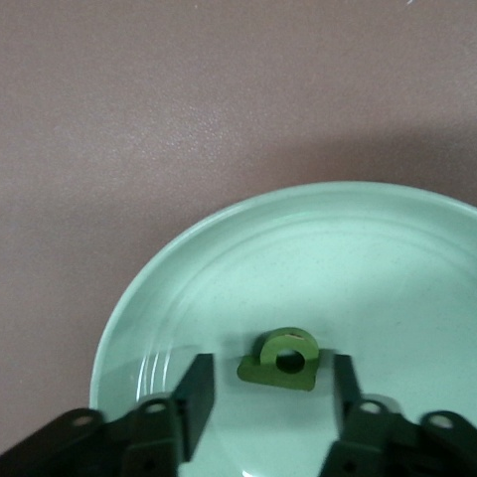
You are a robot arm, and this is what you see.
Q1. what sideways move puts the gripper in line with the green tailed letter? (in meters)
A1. 0.004 right

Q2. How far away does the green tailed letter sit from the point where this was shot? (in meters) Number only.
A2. 0.159

